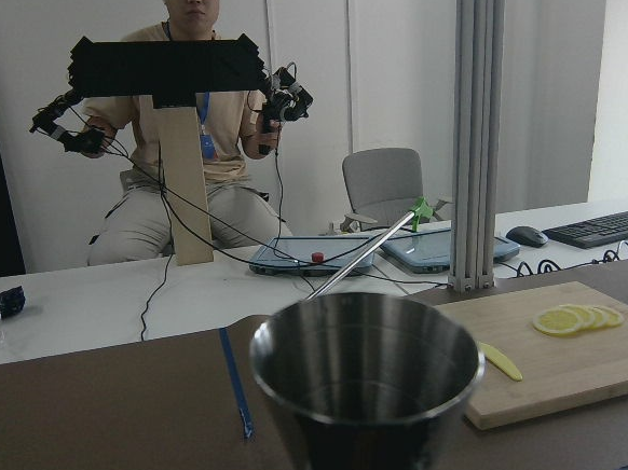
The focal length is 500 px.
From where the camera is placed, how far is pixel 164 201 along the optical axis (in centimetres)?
127.0

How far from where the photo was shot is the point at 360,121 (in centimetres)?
272.4

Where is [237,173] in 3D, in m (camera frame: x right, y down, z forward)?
(-0.266, -0.217, 1.754)

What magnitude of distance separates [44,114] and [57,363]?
905 mm

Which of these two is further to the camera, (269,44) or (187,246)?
(269,44)

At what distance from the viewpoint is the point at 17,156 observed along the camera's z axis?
2.257 metres

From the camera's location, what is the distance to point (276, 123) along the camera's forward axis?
1.416 meters

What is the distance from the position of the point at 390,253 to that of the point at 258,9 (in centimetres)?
167.6

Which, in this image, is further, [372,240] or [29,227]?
[29,227]

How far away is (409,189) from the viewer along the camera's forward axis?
8.027 feet

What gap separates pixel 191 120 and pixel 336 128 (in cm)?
156.8

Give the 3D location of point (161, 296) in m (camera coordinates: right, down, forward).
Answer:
(-0.334, 0.136, 1.103)

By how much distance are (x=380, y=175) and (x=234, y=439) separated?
6.452 ft

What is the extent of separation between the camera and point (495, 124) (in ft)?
2.395

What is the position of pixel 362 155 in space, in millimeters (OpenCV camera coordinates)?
(220, -363, 2292)

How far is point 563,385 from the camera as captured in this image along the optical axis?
20.46 inches

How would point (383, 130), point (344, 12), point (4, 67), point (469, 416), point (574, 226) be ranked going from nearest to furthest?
point (469, 416) < point (574, 226) < point (4, 67) < point (344, 12) < point (383, 130)

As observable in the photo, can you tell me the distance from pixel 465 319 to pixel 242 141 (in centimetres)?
126.7

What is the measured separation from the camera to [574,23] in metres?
2.351

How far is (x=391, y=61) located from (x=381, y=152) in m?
0.663

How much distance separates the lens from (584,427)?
48.0 cm

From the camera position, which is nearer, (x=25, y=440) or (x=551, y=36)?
(x=25, y=440)

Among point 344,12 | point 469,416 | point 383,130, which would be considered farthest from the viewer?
point 383,130
